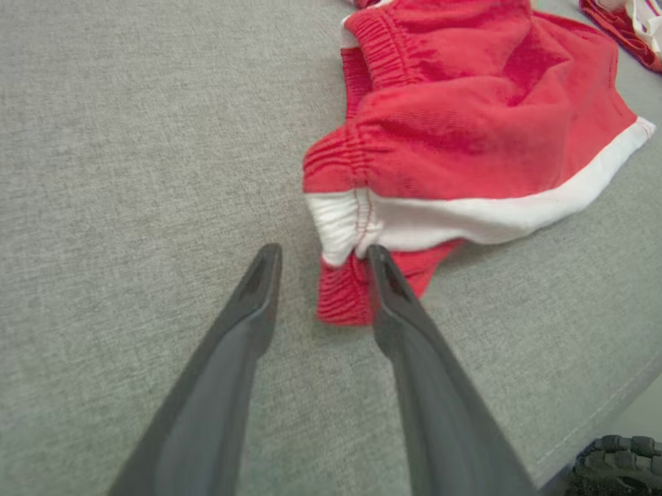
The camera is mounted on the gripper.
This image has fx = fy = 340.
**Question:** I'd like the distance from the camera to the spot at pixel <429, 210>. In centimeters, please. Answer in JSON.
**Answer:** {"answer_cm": 11.1}

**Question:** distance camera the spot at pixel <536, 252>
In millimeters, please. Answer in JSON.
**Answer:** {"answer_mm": 170}

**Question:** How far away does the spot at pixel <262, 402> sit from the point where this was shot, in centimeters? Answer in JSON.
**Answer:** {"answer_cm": 10.7}

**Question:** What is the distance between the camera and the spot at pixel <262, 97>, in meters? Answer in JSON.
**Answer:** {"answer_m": 0.162}

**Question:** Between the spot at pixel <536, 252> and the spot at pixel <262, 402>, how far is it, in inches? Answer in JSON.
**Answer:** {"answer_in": 5.8}

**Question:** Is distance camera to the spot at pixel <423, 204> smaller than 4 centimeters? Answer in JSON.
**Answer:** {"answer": false}

